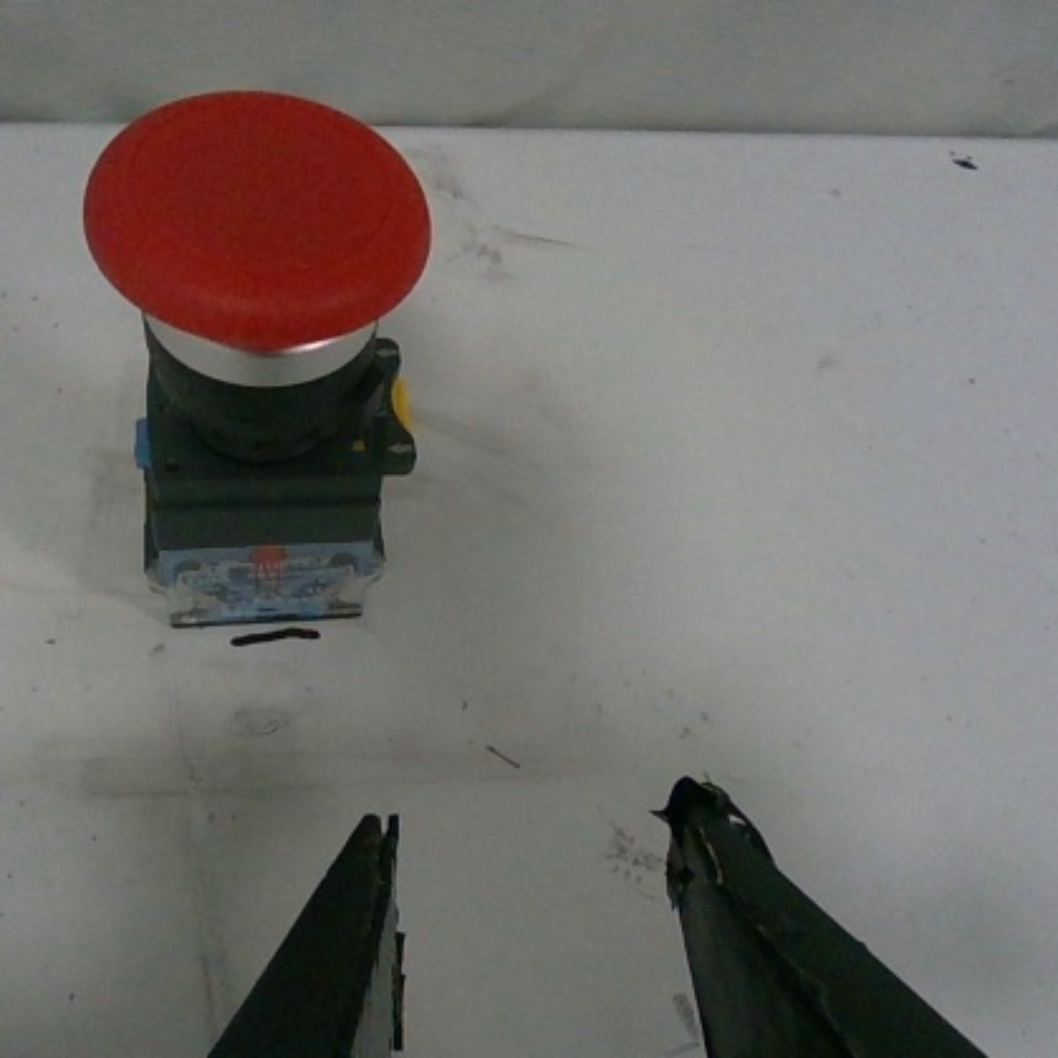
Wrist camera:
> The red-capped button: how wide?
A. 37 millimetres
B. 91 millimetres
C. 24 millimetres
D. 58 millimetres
A.
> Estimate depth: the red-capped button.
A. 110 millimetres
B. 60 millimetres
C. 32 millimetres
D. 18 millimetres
A.
